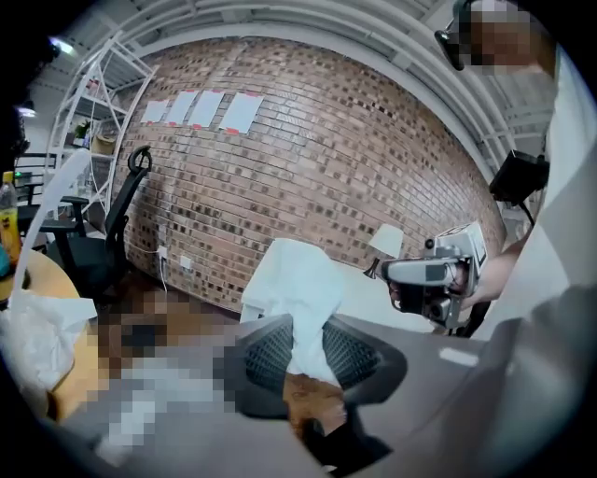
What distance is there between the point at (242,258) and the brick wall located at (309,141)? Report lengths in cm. 89.1
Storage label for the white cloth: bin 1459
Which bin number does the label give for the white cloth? The label says the white cloth goes in bin 1459.
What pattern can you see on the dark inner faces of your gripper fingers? a grid of crisscrossing lines
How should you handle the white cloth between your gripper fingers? Grip it firmly enough that it doesn't slip, and move it slowly so it doesn't snag on anything.
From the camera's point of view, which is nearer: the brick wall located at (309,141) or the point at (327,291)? point at (327,291)
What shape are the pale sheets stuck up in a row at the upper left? The sheets are rectangular.
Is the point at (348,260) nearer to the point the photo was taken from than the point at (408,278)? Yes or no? No.
